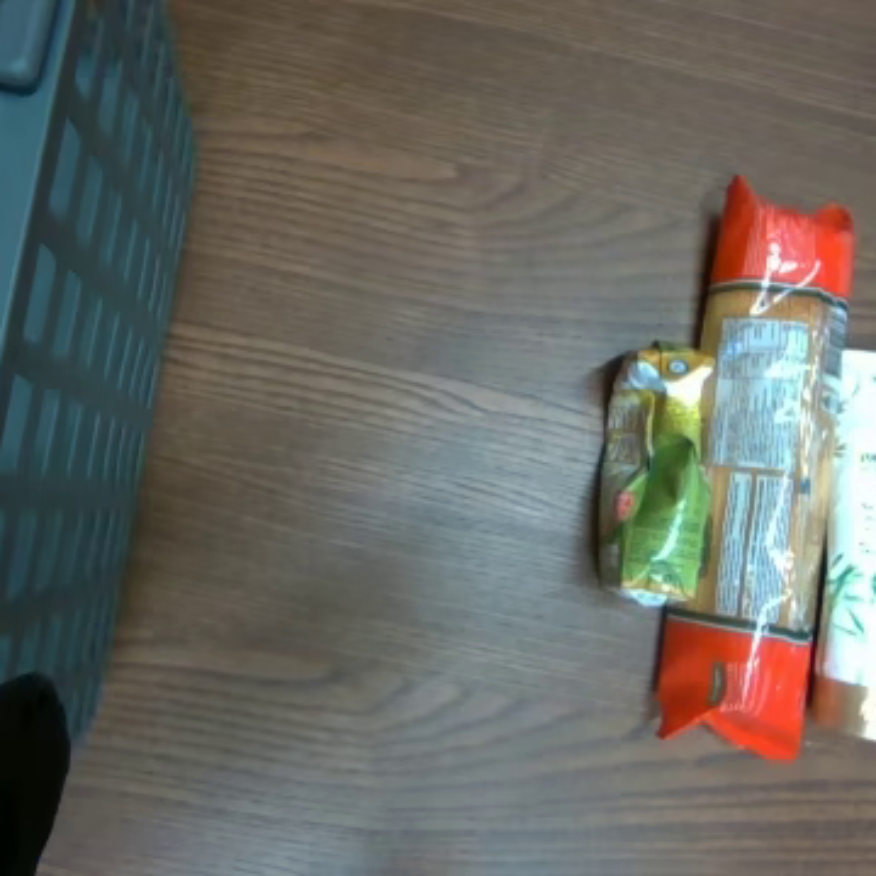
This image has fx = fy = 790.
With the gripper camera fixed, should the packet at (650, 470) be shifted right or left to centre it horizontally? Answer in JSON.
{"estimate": "left"}
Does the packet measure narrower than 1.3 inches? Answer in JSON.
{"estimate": false}
